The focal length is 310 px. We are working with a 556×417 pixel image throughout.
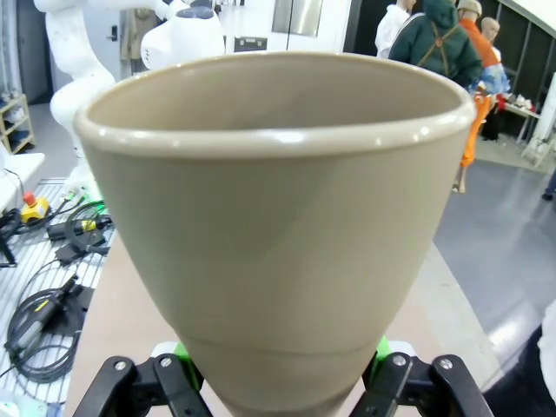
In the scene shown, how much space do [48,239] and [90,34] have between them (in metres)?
3.406

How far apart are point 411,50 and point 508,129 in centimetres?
413.5

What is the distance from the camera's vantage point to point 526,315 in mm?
1546

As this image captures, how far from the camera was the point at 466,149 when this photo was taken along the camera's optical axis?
7.841 feet

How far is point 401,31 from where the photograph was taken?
1461mm

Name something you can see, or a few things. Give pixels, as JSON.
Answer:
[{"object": "cup", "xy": [278, 217]}]

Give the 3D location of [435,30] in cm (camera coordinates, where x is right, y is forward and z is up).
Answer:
(85.7, 135.7, 103.4)

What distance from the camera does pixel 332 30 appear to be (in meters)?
3.415

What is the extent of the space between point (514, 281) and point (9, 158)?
299.6cm

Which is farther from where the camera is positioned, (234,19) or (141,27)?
(234,19)

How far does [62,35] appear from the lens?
0.547 m

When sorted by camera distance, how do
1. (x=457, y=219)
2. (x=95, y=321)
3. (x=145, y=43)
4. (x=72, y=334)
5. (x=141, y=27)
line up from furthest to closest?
(x=141, y=27) → (x=457, y=219) → (x=72, y=334) → (x=145, y=43) → (x=95, y=321)

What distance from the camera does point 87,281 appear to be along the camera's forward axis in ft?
2.135

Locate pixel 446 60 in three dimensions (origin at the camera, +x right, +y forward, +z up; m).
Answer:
(0.959, 1.472, 0.915)

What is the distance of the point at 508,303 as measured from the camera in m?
1.620

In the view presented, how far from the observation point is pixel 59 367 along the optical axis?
0.470m

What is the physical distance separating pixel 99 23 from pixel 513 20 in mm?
5592

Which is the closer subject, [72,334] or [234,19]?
[72,334]
